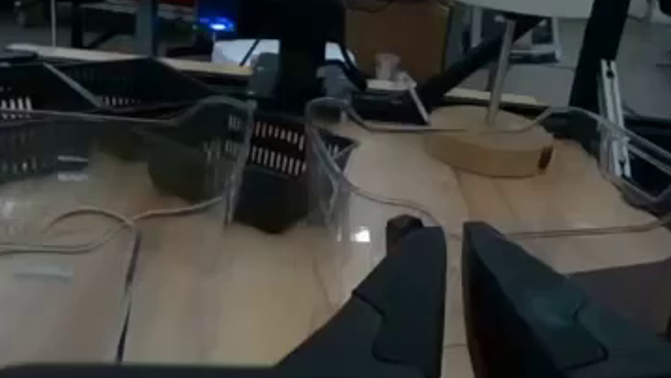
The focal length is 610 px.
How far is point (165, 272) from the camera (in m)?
0.401
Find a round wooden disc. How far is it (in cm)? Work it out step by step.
Location: (490, 154)
Edge pixels: (446, 133), (550, 157)
Size in the image = √((550 - 446)² + (157 - 133)²) = 107 px
Real size ≈ 11.7 cm
Distance from the camera = focal length · real size / size in the image = 610 · 11.7 / 107 = 66.7 cm
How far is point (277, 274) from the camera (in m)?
0.418
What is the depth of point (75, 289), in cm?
37.1
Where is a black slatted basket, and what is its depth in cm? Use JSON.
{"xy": [14, 145], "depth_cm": 52.3}
